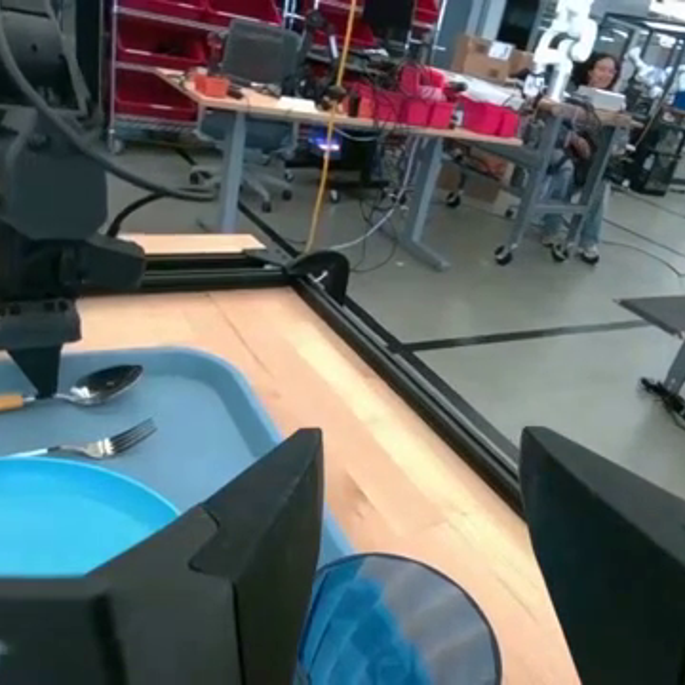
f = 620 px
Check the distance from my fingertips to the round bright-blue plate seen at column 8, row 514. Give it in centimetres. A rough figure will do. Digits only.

37

